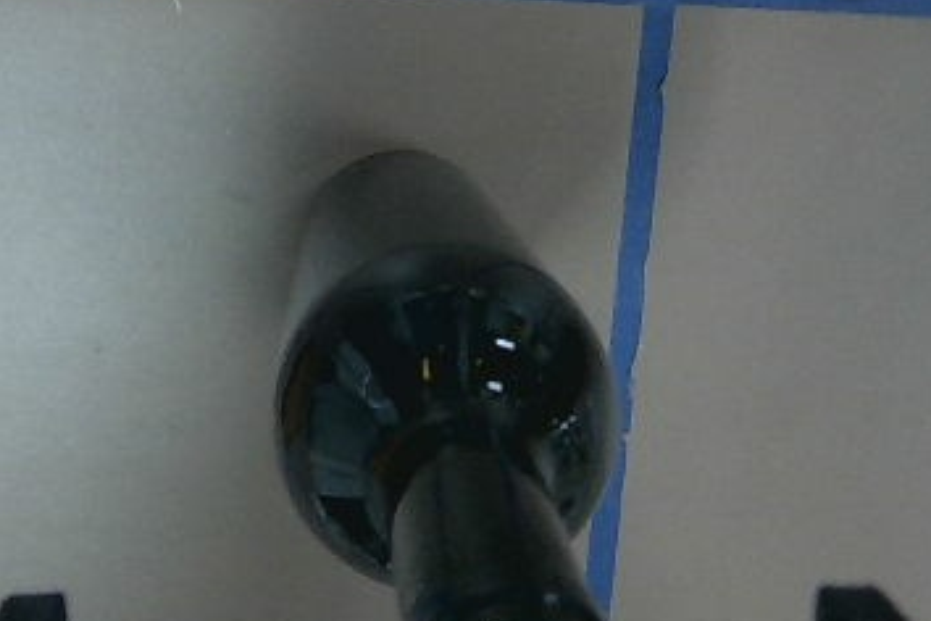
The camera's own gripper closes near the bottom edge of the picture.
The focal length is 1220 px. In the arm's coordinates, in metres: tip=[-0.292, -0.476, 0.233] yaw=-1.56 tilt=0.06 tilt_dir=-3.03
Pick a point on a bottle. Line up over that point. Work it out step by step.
Bottle: pixel (445, 380)
Where the gripper would land: (428, 588)
Offset right in the image ≈ 0.008 m
Offset up in the image ≈ 0.008 m
Image right, in the arm's axes = (cos(yaw), sin(yaw)) = (cos(-1.56), sin(-1.56)) = (0.011, -1.000)
Image up, in the arm's axes = (-sin(yaw), cos(yaw)) = (1.000, 0.011)
Move = offset right × image right + offset up × image up = 0.008 × (0.011, -1.000) + 0.008 × (1.000, 0.011) = (0.008, -0.008) m
Goal = tip + move = (-0.292, -0.476) + (0.008, -0.008) = (-0.284, -0.484) m
Length of the move = √(0.008² + (-0.008)²) = 0.011 m
Lined up to begin with (within 0.02 m)? 0.011 < 0.02, so yes
